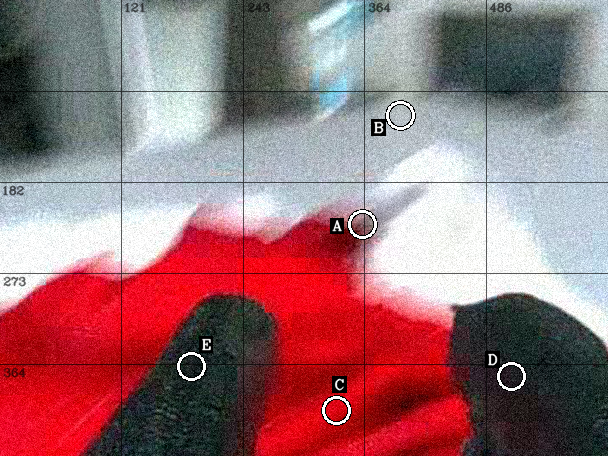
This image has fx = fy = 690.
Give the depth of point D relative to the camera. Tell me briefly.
The depth is 0.081 m.

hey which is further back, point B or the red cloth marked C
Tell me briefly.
Probably point B.

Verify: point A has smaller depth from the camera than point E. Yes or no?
No

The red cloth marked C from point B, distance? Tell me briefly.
Roughly 0.742 m.

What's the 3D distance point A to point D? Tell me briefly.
Roughly 0.351 m in a straight line.

